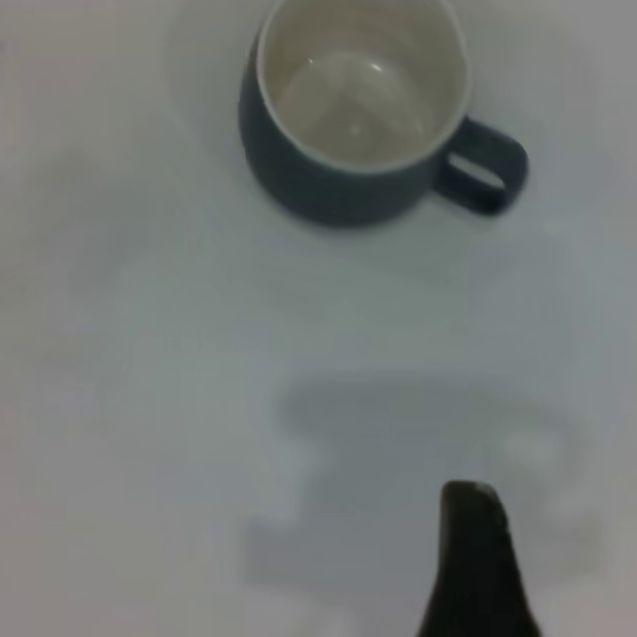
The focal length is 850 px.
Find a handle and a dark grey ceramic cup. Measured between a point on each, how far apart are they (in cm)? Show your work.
Handle: pixel (481, 145), depth ≈ 40.1 cm
Dark grey ceramic cup: pixel (354, 121), depth ≈ 39.9 cm
Offset across the image ≈ 6.1 cm
Depth offset = 40.1 - 39.9 = 0.2 cm
Total distance = √(offset across the image² + depth offset²) = √(6.1² + 0.2²) = 6.1 cm
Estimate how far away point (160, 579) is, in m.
0.36
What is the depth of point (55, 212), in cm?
38.1
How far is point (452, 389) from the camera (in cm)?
38.8
